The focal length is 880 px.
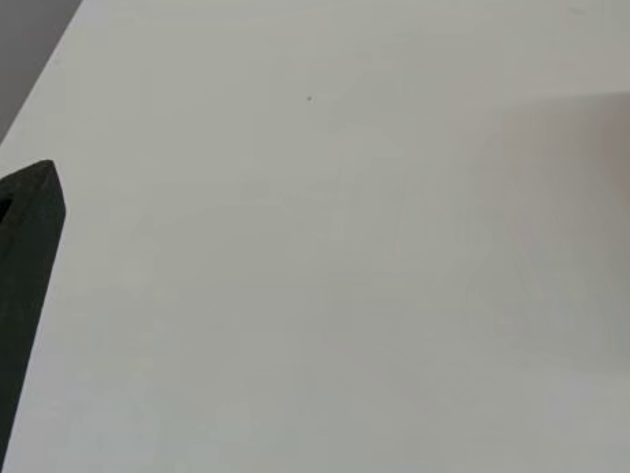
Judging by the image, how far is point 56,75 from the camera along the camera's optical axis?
0.598 meters

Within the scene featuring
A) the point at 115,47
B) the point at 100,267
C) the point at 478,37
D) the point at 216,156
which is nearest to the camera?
the point at 100,267

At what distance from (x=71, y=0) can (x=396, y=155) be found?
0.385 metres

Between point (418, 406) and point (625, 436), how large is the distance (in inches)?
3.18

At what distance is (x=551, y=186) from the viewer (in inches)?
17.84

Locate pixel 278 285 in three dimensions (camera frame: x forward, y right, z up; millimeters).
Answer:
(422, -17, -23)

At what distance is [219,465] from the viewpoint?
350mm

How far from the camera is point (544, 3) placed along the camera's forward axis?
0.599 meters

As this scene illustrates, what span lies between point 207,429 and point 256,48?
30.8 cm

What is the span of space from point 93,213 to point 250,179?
87mm

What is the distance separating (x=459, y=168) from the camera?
1.554 ft

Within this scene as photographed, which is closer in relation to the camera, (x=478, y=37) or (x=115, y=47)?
(x=478, y=37)

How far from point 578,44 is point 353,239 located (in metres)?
0.226

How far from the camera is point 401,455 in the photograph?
1.127 ft

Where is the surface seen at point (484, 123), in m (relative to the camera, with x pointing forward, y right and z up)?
(0.502, 0.097, 0.065)

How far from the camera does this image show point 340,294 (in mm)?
412

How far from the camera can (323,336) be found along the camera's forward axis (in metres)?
0.394

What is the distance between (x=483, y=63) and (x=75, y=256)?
0.899 ft

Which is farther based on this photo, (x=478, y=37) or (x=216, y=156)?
(x=478, y=37)

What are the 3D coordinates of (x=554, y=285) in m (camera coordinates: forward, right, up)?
(0.401, 0.110, -0.022)

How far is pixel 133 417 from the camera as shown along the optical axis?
374 mm

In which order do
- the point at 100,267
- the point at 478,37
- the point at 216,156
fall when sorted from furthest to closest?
the point at 478,37 > the point at 216,156 > the point at 100,267

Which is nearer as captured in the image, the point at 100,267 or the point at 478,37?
the point at 100,267
